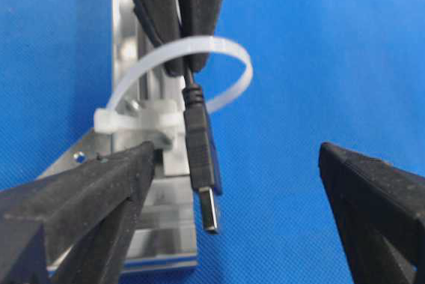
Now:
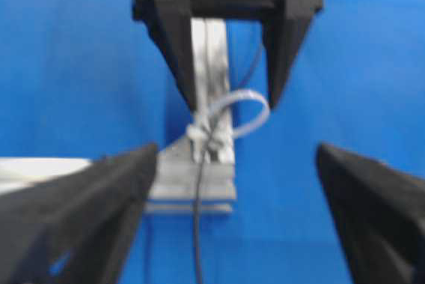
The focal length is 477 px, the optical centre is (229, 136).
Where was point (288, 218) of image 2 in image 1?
[313, 268]
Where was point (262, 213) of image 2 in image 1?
[262, 263]
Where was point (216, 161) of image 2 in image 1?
[162, 174]
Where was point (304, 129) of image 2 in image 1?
[332, 77]
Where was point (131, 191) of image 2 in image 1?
on the gripper
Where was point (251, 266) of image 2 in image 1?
out of view
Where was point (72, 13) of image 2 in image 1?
out of view
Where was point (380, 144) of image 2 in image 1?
out of view
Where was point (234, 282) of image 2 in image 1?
out of view
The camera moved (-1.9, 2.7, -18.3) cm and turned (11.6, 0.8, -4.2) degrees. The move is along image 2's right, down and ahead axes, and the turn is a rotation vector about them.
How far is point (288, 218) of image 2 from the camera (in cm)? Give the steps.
Match in image 1: (313, 268)
Lens distortion: small
With the camera's turn undone = (313, 268) rotated by (-11.6, -0.8, 4.2) degrees = (298, 386)
Disparity in y = 386 - 218 = 168 px
Pixels from centre = 386 - 136 = 250 px
Depth = (focal length · move down - pixels from centre · move ahead) / disparity = (477 · 2.7 - 250 · (-18.3)) / 168 = (1287.9 - (-4575)) / 168 = 5862.9 / 168 = 34.9 cm
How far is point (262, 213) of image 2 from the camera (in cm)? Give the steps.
Match in image 1: (262, 263)
Lens distortion: small
With the camera's turn undone = (262, 263) rotated by (-11.6, -0.8, 4.2) degrees = (244, 376)
Disparity in y = 376 - 213 = 163 px
Pixels from centre = 376 - 136 = 240 px
Depth = (focal length · move down - pixels from centre · move ahead) / disparity = (477 · 2.7 - 240 · (-18.3)) / 163 = (1287.9 - (-4392)) / 163 = 5679.9 / 163 = 34.8 cm
